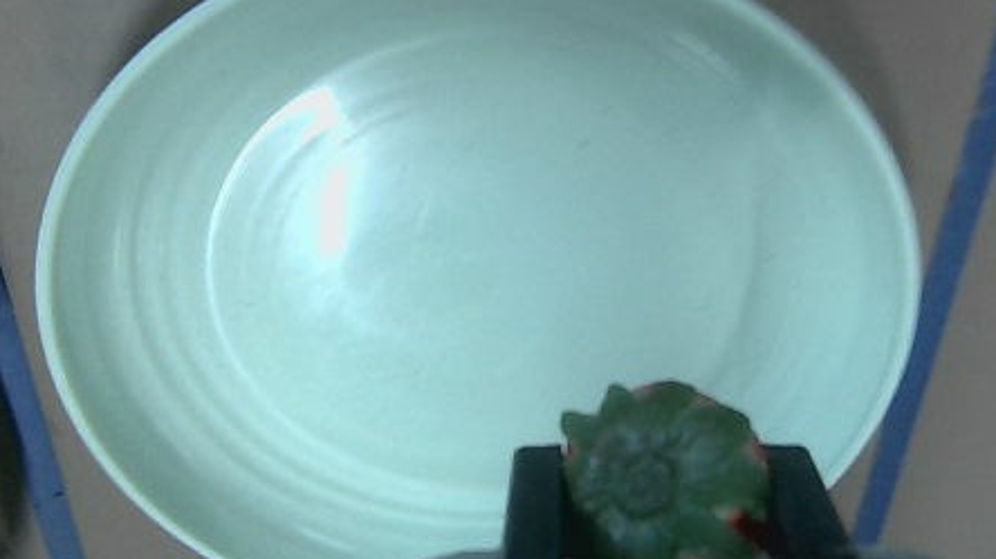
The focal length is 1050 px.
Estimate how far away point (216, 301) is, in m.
0.250
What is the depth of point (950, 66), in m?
0.245
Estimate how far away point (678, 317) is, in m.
0.269
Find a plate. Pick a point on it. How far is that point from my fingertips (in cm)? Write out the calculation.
Where the fingertips would meet: at (665, 500), depth ≈ 15.9 cm
Plate: at (434, 182), depth ≈ 24.1 cm
Ahead = object depth − fingertip depth = 24.1 − 15.9 = 8.2 cm
Right of the fingertips ≈ -4.7 cm
Down from the fingertips ≈ -5.3 cm
Distance = √(ahead² + right² + down²) = √(8.2² + (-4.7)² + (-5.3)²) = 10.8 cm
